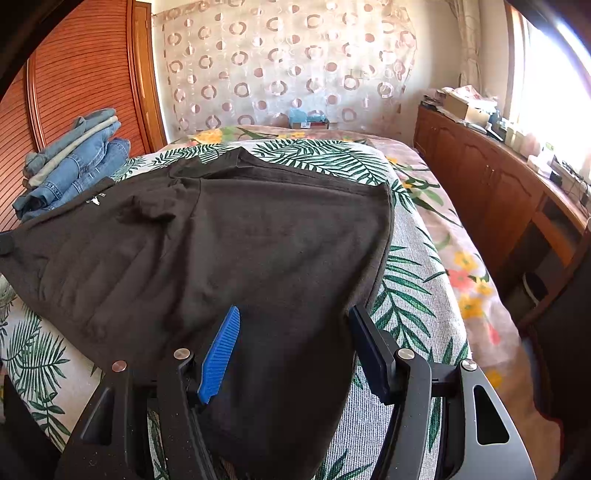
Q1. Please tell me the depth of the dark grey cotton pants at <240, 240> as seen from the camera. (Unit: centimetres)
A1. 17.5cm

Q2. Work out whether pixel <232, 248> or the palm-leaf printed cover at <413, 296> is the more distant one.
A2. pixel <232, 248>

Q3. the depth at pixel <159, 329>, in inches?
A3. 4.8in

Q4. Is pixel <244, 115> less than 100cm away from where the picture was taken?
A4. no

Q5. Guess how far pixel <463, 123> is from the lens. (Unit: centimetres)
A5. 106.6cm

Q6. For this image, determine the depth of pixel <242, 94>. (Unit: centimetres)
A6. 164.1cm

